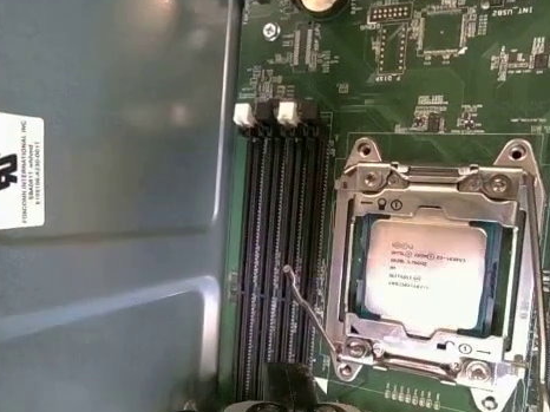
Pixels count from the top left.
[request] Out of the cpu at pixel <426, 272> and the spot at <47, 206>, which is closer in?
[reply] The spot at <47, 206> is closer.
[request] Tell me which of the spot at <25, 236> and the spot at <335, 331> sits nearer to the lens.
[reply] Looks like the spot at <25, 236>.
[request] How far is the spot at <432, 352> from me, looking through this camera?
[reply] 7.3 inches or so.
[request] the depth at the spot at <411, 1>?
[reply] Looks like 7.5 inches.
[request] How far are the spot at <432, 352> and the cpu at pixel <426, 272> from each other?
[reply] That's roughly 1.3 inches.
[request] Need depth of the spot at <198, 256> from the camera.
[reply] 8.2 inches.
